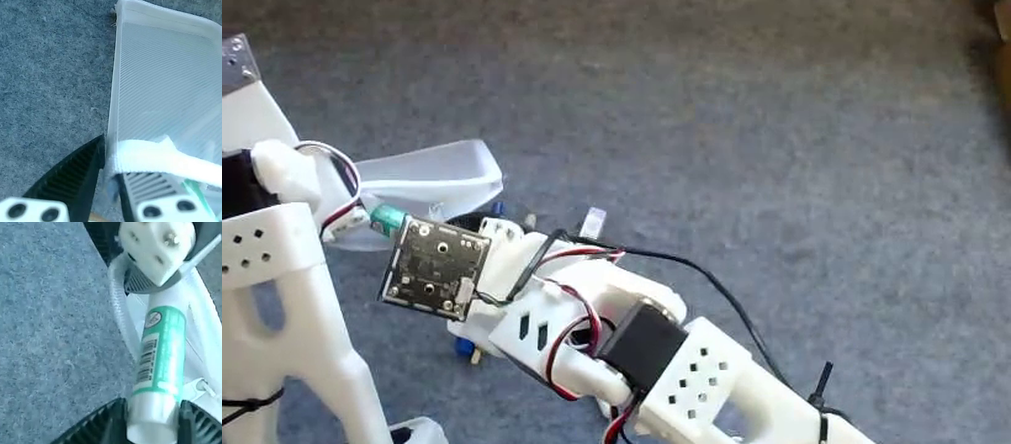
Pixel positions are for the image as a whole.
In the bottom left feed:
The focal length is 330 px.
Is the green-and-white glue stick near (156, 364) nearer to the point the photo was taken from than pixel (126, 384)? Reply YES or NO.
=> YES.
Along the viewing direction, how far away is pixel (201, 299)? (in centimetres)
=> About 18.0cm.
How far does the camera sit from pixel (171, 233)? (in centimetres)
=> Close to 11.5cm.
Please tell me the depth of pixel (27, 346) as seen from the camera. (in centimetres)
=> Estimated at 30.5cm.
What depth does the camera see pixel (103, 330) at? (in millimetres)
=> The depth is 335mm.
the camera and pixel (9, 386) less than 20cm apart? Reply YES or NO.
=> NO.
